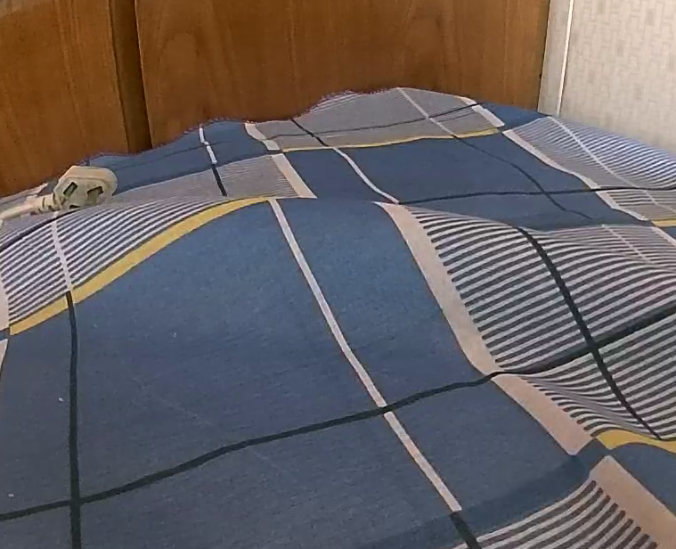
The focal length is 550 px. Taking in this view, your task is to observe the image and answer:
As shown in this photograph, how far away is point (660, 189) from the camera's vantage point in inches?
12.86

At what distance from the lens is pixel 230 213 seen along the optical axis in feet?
0.69

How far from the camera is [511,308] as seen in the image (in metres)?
0.18

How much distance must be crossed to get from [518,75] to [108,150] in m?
0.38

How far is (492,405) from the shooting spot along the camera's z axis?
0.494 feet

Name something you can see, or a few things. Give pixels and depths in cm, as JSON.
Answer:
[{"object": "white plug", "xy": [81, 192], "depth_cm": 29.4}]

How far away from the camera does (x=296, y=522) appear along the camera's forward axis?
0.398 feet

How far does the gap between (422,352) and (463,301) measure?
0.075 feet

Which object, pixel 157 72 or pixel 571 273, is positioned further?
pixel 157 72

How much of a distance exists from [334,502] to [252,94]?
0.38 meters

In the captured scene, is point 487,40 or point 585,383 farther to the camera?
point 487,40

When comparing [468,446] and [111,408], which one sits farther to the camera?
[111,408]

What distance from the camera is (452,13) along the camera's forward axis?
0.46 metres

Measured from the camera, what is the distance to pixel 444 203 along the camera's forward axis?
0.28 metres

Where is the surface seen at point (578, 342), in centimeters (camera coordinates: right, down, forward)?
(8.0, 2.0, 16.9)

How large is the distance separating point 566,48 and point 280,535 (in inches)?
20.66

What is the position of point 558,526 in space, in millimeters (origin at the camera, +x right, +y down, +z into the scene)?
(52, 58, 112)

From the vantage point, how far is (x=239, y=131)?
41.2 cm
